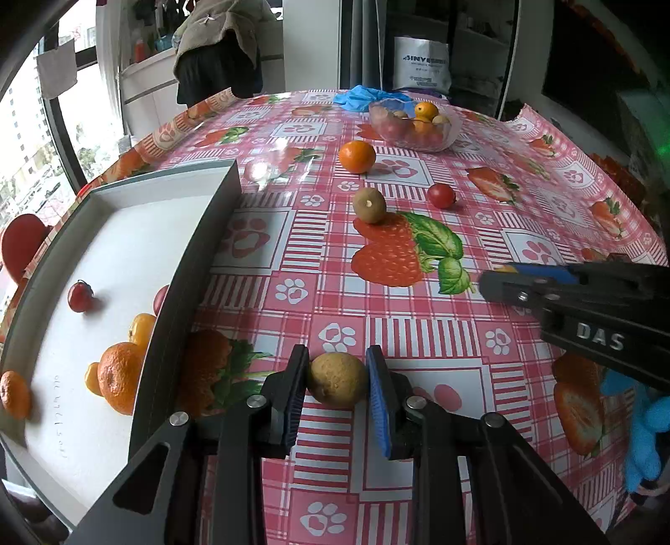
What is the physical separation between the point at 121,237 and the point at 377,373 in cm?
25.1

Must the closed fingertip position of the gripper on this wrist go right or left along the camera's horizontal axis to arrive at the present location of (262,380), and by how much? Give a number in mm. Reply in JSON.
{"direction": "left", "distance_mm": 37}

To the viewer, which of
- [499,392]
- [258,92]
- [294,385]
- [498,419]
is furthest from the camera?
[258,92]

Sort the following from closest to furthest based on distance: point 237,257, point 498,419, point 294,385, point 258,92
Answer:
point 498,419
point 294,385
point 237,257
point 258,92

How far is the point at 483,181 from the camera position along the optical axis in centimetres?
24.7

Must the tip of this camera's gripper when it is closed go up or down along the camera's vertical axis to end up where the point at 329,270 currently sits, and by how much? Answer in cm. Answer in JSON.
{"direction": "up", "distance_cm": 4.5}

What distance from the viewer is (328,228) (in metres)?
0.187

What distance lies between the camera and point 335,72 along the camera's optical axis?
0.920 metres

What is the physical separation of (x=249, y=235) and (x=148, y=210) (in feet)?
0.441

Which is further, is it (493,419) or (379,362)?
(379,362)

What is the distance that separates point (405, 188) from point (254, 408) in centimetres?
22.0

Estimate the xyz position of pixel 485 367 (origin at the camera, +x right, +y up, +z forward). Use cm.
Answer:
(8.2, -4.5, 12.3)

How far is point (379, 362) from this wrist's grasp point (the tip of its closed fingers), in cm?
3.6

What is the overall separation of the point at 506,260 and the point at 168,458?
0.228 meters

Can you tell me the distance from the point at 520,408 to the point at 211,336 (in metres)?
0.180

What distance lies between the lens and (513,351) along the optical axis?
5.01 inches

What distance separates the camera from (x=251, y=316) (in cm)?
14.2

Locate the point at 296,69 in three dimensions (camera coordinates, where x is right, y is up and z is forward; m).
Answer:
(-0.197, 1.034, 0.901)

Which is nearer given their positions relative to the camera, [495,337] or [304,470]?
[304,470]

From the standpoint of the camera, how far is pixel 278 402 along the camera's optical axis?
0.252 feet

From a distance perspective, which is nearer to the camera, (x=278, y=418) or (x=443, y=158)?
(x=278, y=418)

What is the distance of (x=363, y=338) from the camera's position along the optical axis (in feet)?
0.443

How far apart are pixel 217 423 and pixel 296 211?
6.58 inches

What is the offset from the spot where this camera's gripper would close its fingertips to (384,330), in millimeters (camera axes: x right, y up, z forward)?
(26, 11, 7)

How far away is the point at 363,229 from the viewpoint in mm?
187

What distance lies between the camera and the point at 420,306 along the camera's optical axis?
0.147 metres

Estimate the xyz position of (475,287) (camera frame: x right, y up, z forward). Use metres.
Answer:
(0.092, 0.000, 0.156)
